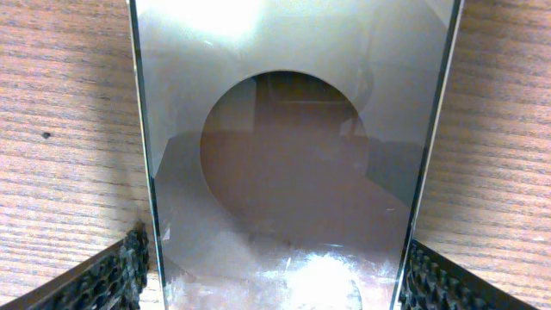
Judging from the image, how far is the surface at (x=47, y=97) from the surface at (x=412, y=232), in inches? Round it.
The distance from the surface at (x=47, y=97) to the surface at (x=412, y=232) is 5 inches.
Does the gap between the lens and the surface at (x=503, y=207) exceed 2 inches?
yes
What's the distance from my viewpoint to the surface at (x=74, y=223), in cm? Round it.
The surface at (x=74, y=223) is at a depth of 9 centimeters.
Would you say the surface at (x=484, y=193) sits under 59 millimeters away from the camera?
no
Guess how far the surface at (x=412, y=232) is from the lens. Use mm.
The surface at (x=412, y=232) lies at roughly 92 millimeters from the camera.
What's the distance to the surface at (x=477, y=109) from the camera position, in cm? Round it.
The surface at (x=477, y=109) appears at a camera distance of 8 centimeters.
